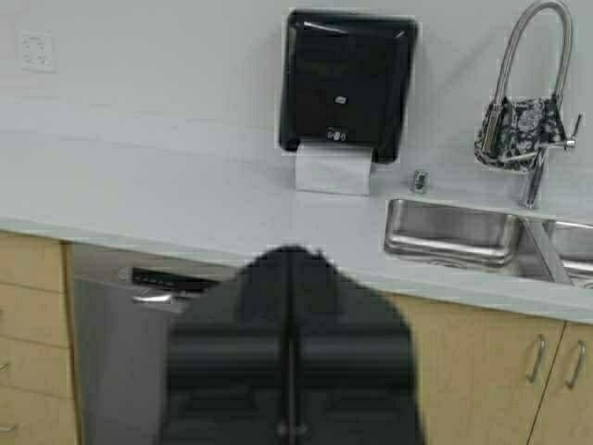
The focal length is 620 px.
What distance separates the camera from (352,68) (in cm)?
136.5

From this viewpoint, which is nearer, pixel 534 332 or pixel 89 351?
pixel 534 332

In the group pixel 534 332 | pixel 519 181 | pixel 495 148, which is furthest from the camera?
pixel 519 181

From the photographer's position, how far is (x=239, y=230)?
49.51 inches

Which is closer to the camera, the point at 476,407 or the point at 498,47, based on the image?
the point at 476,407

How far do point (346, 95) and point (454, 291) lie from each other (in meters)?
0.529

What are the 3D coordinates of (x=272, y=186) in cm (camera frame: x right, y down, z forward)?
(-6.6, -13.1, 149.7)

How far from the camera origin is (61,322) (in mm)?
1335

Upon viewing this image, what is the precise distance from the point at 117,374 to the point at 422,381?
66.4cm

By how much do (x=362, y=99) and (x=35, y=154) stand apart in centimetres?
85.0

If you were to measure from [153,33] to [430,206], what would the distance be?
2.736 feet

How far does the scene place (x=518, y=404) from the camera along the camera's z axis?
119.7cm

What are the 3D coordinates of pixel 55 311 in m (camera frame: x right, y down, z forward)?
(-0.530, 0.155, 1.326)

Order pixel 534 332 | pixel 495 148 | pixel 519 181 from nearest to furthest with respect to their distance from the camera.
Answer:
1. pixel 534 332
2. pixel 495 148
3. pixel 519 181

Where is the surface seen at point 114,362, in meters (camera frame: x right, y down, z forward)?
(-0.408, 0.270, 1.347)

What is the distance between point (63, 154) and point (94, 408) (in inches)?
25.75

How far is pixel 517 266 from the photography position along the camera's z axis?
56.21 inches

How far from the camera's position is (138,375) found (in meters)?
1.347

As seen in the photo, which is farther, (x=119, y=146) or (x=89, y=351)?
(x=119, y=146)

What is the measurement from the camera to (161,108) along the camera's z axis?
1.652 meters

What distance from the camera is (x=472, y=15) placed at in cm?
143.7

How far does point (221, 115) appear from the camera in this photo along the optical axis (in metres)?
1.625

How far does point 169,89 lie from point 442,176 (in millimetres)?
754
